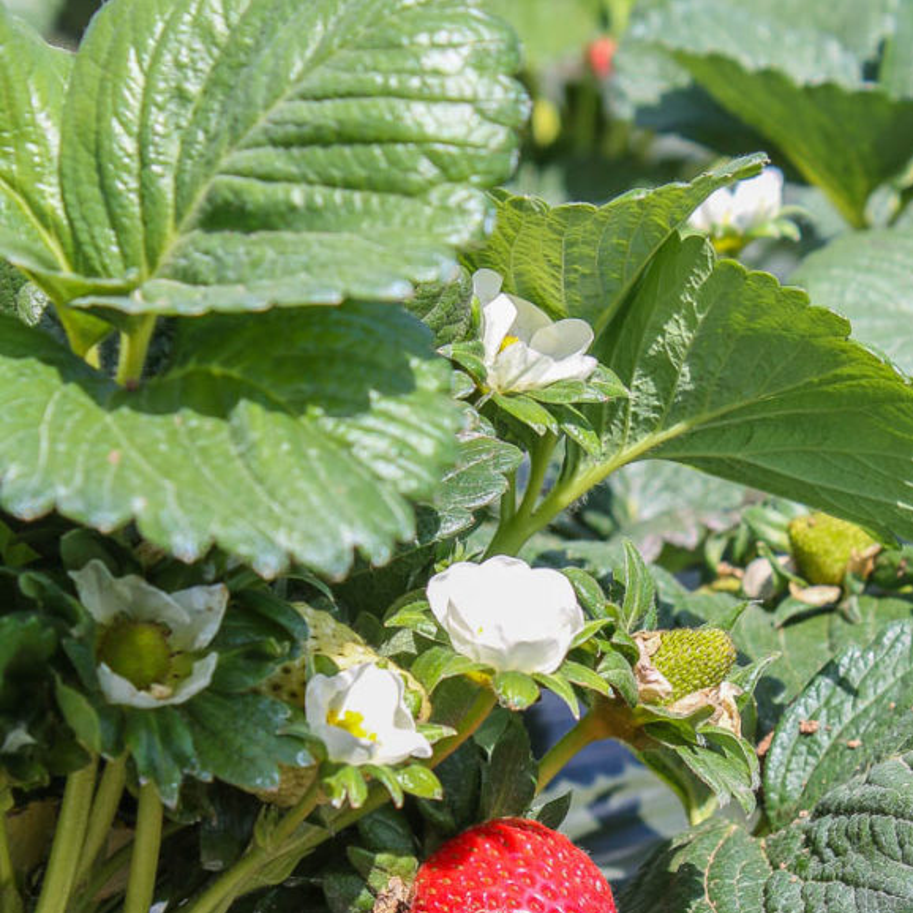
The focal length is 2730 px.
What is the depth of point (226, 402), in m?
0.355
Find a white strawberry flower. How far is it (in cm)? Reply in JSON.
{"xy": [149, 635], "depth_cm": 36.7}
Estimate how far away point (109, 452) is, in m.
0.341
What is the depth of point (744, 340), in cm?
43.7
